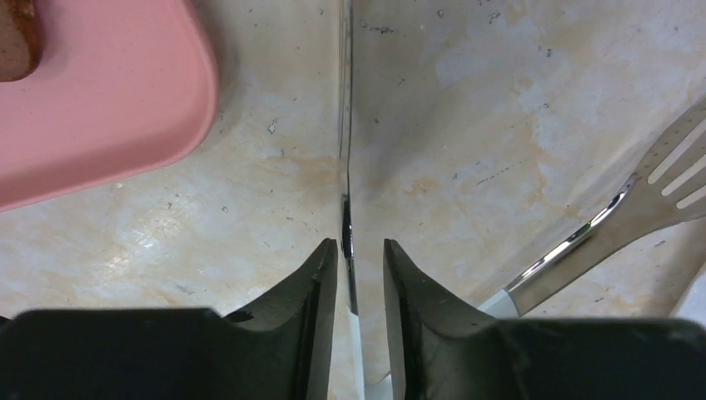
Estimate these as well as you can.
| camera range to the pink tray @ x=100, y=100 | 119 mm. |
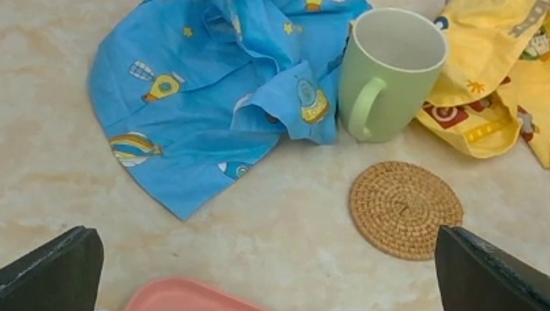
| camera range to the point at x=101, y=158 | 498 mm. |
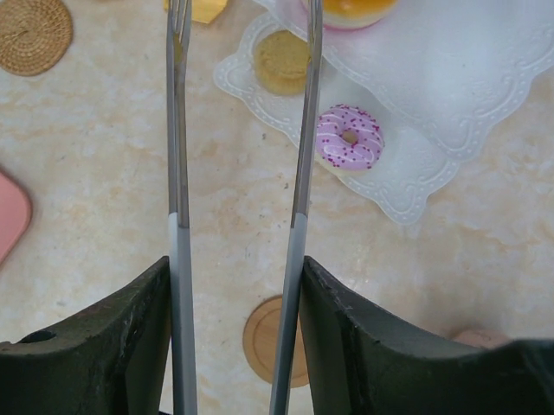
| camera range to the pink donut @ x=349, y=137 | 354 mm. |
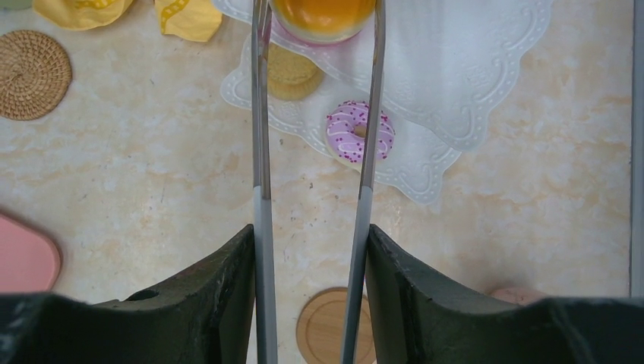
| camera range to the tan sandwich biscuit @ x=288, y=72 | 316 mm. |
